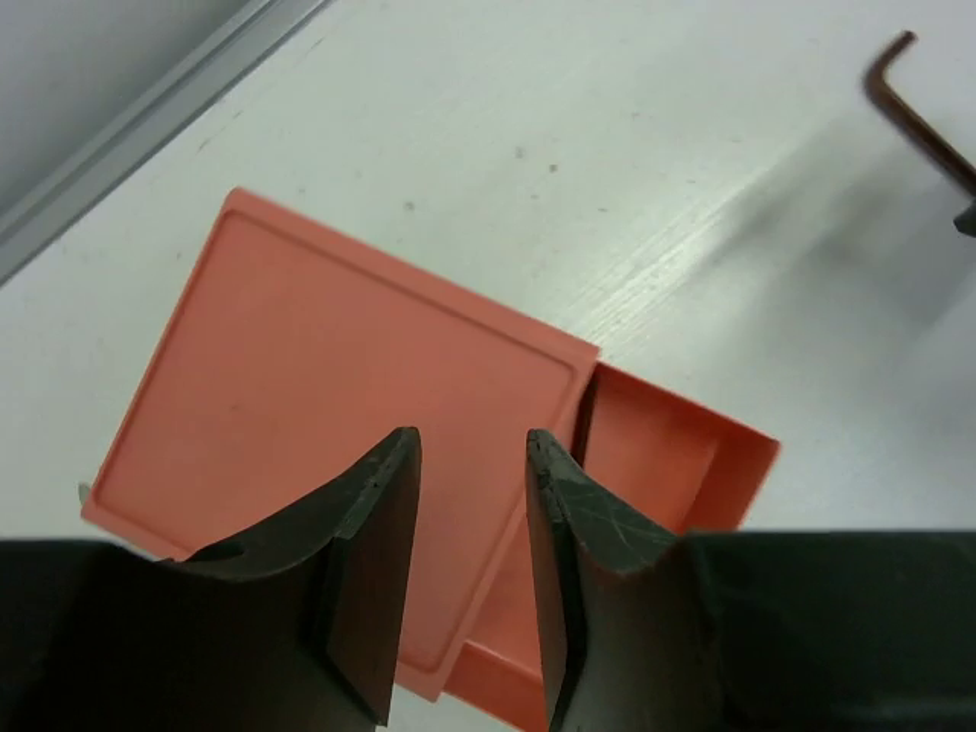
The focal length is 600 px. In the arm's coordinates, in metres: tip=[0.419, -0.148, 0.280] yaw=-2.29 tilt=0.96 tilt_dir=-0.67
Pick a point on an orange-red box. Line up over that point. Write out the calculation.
Orange-red box: at (336, 412)
Going straight down, the gripper lands at: (500, 428)
Gap right in the image ≈ -0.079 m
Gap up in the image ≈ 0.008 m
Image right, in the arm's axes = (cos(yaw), sin(yaw)) = (cos(-2.29), sin(-2.29)) = (-0.659, -0.752)
Image up, in the arm's axes = (-sin(yaw), cos(yaw)) = (0.752, -0.659)
Move = gap right · image right + gap up · image up = -0.079 · (-0.659, -0.752) + 0.008 · (0.752, -0.659) = (0.058, 0.054) m
New position = tip + move = (0.419, -0.148) + (0.058, 0.054) = (0.477, -0.094) m
Length of the move = √(0.058² + 0.054²) = 0.079 m
Lined up before moving (within 0.02 m)? 0.079 ≥ 0.02, so no
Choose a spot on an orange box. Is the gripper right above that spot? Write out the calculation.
Orange box: at (305, 366)
Going straight down, the gripper lands at: (500, 428)
Gap right in the image ≈ -0.094 m
Gap up in the image ≈ 0.030 m
Image right, in the arm's axes = (cos(yaw), sin(yaw)) = (cos(-2.29), sin(-2.29)) = (-0.659, -0.752)
Image up, in the arm's axes = (-sin(yaw), cos(yaw)) = (0.752, -0.659)
Move = gap right · image right + gap up · image up = -0.094 · (-0.659, -0.752) + 0.030 · (0.752, -0.659) = (0.085, 0.051) m
New position = tip + move = (0.419, -0.148) + (0.085, 0.051) = (0.504, -0.097) m
Length of the move = √(0.085² + 0.051²) = 0.099 m
Lined up (within 0.02 m)? 0.099 ≥ 0.02, so no
